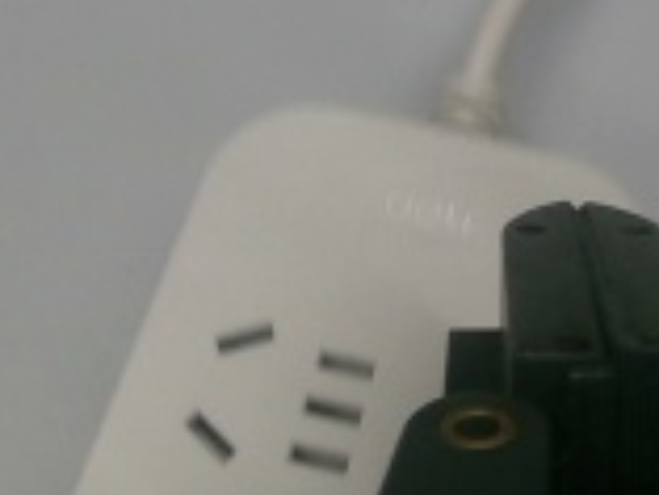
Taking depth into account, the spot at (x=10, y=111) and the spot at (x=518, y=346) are 13.4 centimeters apart.
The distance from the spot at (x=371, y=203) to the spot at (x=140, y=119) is 6.2 centimeters.
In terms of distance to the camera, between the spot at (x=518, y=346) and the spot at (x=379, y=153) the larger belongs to the spot at (x=379, y=153).
